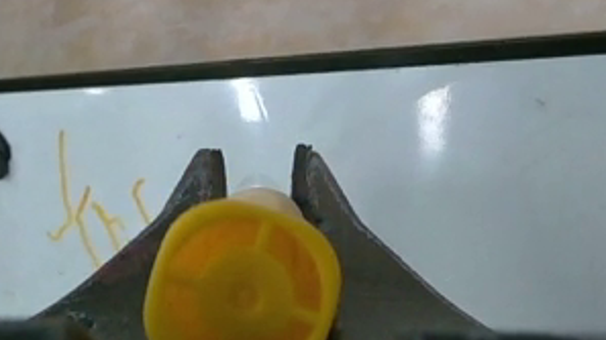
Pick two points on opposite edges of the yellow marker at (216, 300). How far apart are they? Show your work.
True size ≈ 1.8 cm
Edge pixels: (146, 296), (336, 308)
Size in pixels = √((336 - 146)² + (308 - 296)²) = 190 px
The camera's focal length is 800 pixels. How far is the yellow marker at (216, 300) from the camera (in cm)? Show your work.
Distance = focal length × true size / size in pixels = 800 × 1.8 / 190 = 7.6 cm
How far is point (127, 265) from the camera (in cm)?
9.5
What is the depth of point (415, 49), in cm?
22.4
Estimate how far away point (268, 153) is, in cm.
25.3
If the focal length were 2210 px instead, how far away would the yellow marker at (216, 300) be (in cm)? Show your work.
Distance = focal length × true size / size in pixels = 2210 × 1.8 / 190 = 20.9 cm
